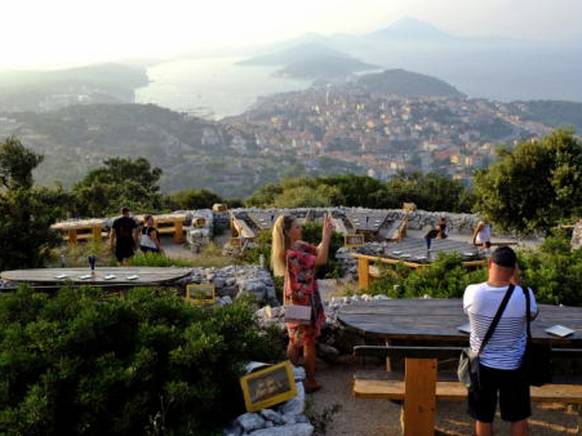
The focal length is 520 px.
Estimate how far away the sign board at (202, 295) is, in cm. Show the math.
Endpoints: (186, 294), (215, 294)
Physical size ≈ 33.7 cm
Size in the image = 215 − 186 = 29 px
Distance from the camera = focal length × physical size / size in the image = 520 × 33.7 / 29 = 604.3 cm
